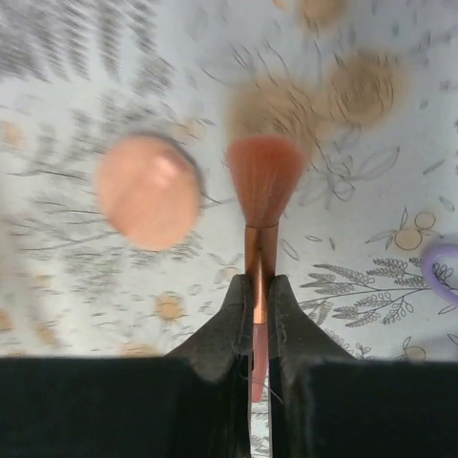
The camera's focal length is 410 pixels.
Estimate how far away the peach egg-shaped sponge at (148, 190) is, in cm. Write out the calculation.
Real span ≈ 5.8 cm
Endpoints: (111, 147), (186, 234)
Span in pixels = √((186 - 111)² + (234 - 147)²) = 115 px
Distance = focal length × real span / span in pixels = 410 × 5.8 / 115 = 20.7 cm
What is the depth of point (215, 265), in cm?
21.9
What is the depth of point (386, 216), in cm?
18.4
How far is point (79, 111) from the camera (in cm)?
21.2
